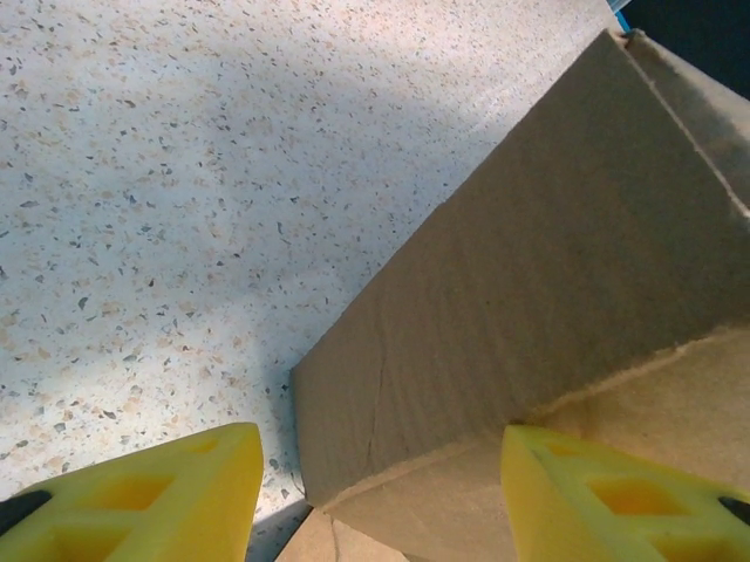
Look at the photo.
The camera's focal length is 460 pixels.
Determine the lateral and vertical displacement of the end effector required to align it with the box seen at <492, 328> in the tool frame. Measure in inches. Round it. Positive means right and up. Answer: [+1, +1]
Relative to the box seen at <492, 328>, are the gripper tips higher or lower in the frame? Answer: lower
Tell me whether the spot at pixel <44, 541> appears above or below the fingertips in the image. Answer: below
